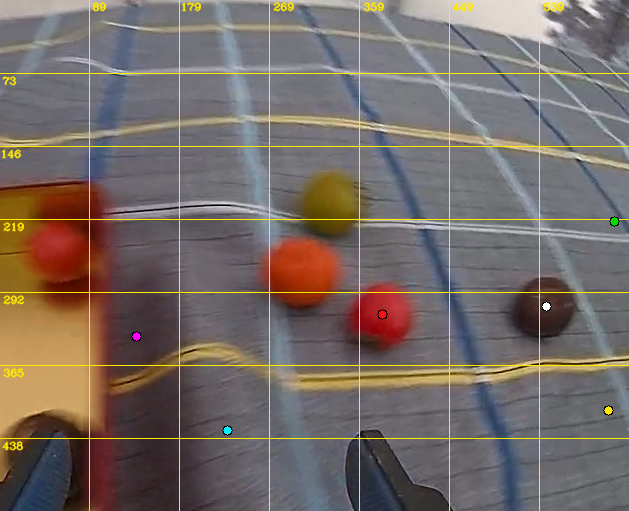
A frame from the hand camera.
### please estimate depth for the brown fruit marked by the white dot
about 27.0 cm

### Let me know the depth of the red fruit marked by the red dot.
about 24.1 cm

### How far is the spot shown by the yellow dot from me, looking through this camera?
about 25.1 cm

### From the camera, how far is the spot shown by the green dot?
about 38.4 cm

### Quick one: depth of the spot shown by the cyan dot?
about 18.2 cm

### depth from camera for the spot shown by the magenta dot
about 23.2 cm

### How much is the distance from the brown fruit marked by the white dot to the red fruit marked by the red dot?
about 10.4 cm

